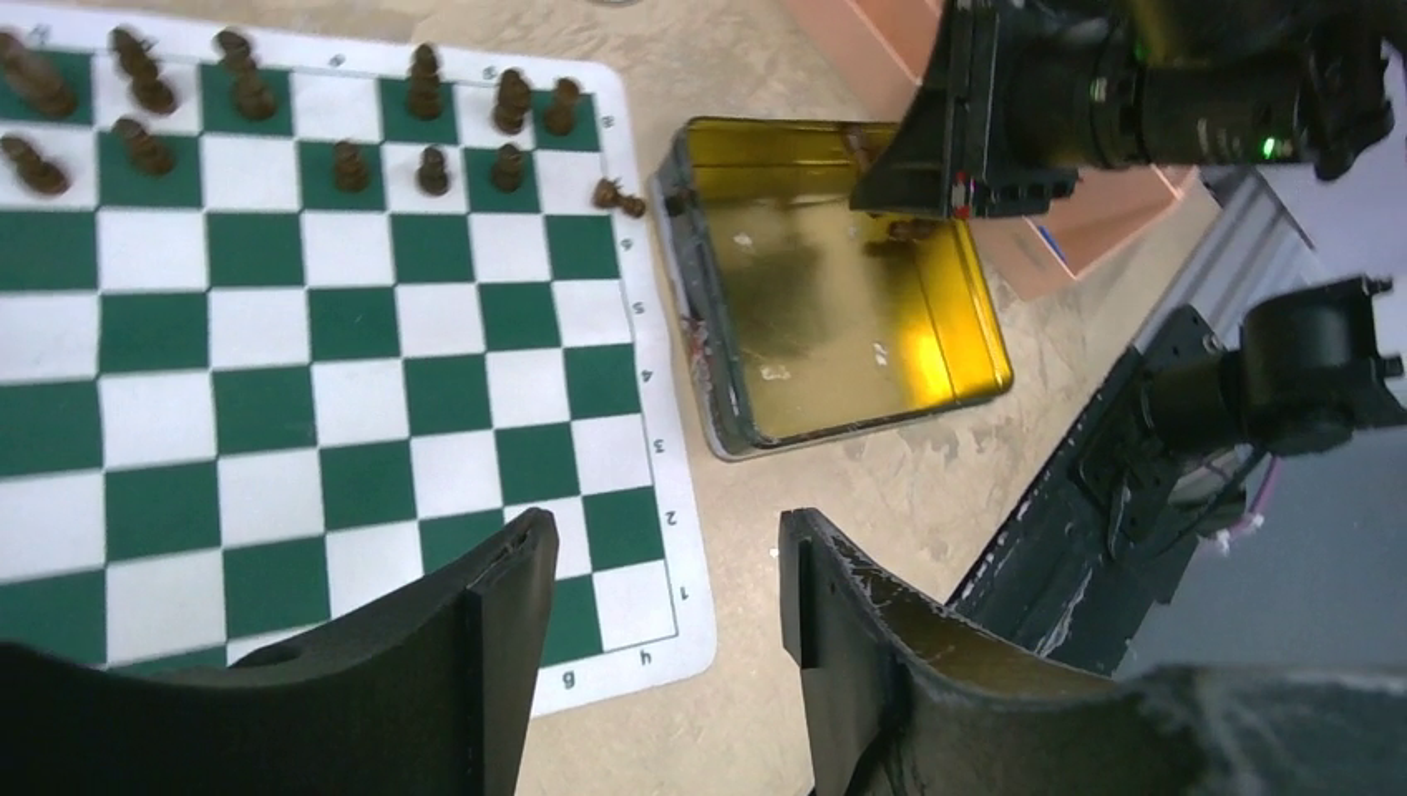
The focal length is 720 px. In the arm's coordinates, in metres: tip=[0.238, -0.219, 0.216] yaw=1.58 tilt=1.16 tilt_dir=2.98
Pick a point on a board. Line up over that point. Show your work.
Board: at (324, 372)
Going straight down, the gripper lands at: (536, 577)
Error right in the image ≈ -0.099 m
Error up in the image ≈ 0.084 m
Image right, in the arm's axes = (cos(yaw), sin(yaw)) = (cos(1.58), sin(1.58)) = (-0.009, 1.000)
Image up, in the arm's axes = (-sin(yaw), cos(yaw)) = (-1.000, -0.009)
Move = error right × image right + error up × image up = -0.099 × (-0.009, 1.000) + 0.084 × (-1.000, -0.009) = (-0.083, -0.100) m
Goal = tip + move = (0.238, -0.219) + (-0.083, -0.100) = (0.155, -0.319) m
Distance to move = √((-0.083)² + (-0.100)²) = 0.130 m
Already lined up (within 0.02 m)? 0.130 ≥ 0.02, so no
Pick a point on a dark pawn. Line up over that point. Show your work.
Dark pawn: at (42, 174)
Going straight down, the gripper lands at: (536, 577)
Error right in the image ≈ -0.209 m
Error up in the image ≈ 0.149 m
Image right, in the arm's axes = (cos(yaw), sin(yaw)) = (cos(1.58), sin(1.58)) = (-0.009, 1.000)
Image up, in the arm's axes = (-sin(yaw), cos(yaw)) = (-1.000, -0.009)
Move = error right × image right + error up × image up = -0.209 × (-0.009, 1.000) + 0.149 × (-1.000, -0.009) = (-0.147, -0.210) m
Goal = tip + move = (0.238, -0.219) + (-0.147, -0.210) = (0.091, -0.429) m
Distance to move = √((-0.147)² + (-0.210)²) = 0.256 m
Already lined up (within 0.02 m)? 0.256 ≥ 0.02, so no
